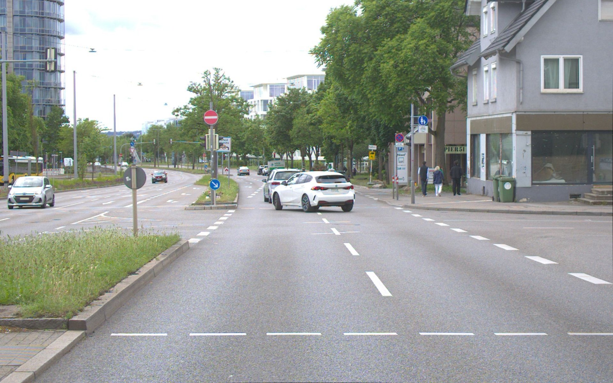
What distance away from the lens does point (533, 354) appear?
9128mm

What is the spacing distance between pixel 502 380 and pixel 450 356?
40.2 inches

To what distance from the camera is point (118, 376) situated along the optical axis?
8084mm

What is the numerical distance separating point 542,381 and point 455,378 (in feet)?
2.14

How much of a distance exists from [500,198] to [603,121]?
17.9 ft

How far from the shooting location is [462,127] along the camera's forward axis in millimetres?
74451

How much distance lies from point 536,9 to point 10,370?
135 feet

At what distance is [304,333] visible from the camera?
10.2m

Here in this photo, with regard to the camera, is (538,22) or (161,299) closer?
(161,299)

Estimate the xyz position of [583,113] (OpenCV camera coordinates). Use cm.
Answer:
(1112, -292, 4363)

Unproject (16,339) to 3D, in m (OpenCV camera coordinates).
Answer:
(-2.49, 1.31, 9.46)

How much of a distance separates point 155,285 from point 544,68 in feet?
105

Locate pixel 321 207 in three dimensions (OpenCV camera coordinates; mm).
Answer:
(604, 717, 38792)

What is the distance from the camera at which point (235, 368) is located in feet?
27.7

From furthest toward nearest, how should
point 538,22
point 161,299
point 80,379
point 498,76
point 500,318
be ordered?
point 498,76 → point 538,22 → point 161,299 → point 500,318 → point 80,379

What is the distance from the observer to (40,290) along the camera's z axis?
1091cm

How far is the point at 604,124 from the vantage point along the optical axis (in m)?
43.7

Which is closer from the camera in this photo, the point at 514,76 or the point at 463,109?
the point at 514,76

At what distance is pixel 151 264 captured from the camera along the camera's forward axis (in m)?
15.0

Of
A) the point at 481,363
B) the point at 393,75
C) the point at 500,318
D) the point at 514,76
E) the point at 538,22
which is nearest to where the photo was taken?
the point at 481,363

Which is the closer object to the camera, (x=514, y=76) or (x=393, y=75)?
(x=514, y=76)

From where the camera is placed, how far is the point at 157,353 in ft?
29.8

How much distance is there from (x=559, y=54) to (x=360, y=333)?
35.1 meters
